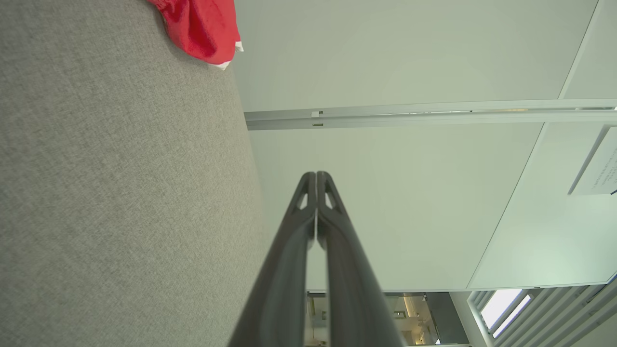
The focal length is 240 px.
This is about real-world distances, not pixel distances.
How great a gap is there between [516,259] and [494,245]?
189mm

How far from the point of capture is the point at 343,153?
2.736 ft

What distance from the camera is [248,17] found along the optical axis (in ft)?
2.02

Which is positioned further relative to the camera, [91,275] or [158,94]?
[158,94]

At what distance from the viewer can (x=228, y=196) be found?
1.077 ft

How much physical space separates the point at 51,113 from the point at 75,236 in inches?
2.83

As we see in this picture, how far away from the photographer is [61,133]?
12.6 cm

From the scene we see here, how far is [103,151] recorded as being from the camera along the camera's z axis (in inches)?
5.93

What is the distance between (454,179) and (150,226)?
96.4 centimetres

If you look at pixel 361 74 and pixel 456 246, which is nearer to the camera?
pixel 361 74

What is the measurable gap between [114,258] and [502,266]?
1.54 meters

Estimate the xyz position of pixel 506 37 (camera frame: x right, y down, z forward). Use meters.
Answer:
(0.529, -0.346, 0.603)

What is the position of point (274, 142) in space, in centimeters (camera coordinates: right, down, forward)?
(-11.6, -8.5, 82.7)

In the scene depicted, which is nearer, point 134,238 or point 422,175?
point 134,238

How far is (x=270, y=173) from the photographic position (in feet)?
2.96

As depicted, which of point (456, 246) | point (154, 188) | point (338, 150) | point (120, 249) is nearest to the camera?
point (120, 249)

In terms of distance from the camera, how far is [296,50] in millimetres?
654

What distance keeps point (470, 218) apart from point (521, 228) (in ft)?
0.87

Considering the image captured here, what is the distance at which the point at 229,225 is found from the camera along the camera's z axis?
0.33m

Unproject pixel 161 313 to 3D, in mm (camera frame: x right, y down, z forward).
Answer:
(-127, 128, 199)

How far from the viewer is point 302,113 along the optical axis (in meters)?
0.76

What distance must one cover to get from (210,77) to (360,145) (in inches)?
23.96

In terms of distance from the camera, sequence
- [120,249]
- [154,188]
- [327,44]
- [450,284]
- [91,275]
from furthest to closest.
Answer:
[450,284]
[327,44]
[154,188]
[120,249]
[91,275]
